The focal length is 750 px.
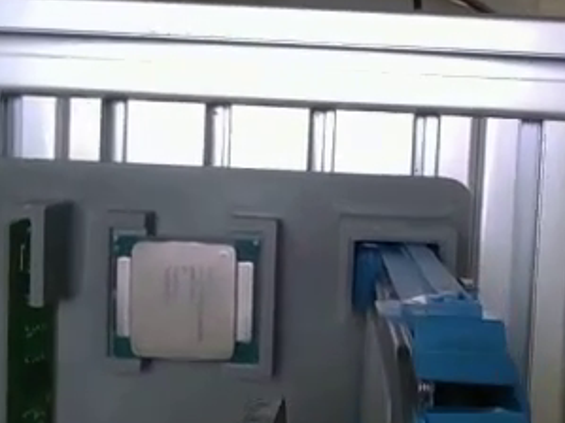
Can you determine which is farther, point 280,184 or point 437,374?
point 280,184

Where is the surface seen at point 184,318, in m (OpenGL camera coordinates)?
(-0.034, -0.038, -0.274)

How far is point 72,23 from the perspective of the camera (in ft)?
0.975

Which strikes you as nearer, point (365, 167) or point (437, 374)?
point (437, 374)

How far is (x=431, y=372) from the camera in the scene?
0.434 ft

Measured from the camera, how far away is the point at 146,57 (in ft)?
0.968

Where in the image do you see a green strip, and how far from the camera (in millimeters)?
(19, 352), 276 millimeters

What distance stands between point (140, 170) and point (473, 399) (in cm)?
18.7

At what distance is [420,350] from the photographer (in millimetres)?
140

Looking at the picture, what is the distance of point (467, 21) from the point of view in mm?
281

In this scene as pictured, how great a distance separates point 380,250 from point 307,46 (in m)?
0.089

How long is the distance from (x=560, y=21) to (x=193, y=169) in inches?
5.97

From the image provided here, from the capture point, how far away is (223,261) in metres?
0.272

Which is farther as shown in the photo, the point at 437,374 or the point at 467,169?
the point at 467,169

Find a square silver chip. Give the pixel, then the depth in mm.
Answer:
(178,299), 274 mm

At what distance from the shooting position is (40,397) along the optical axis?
0.286 m

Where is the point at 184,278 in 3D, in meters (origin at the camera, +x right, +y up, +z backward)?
(-0.034, -0.024, -0.273)

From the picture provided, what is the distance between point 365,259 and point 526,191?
0.241 ft

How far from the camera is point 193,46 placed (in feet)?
0.962
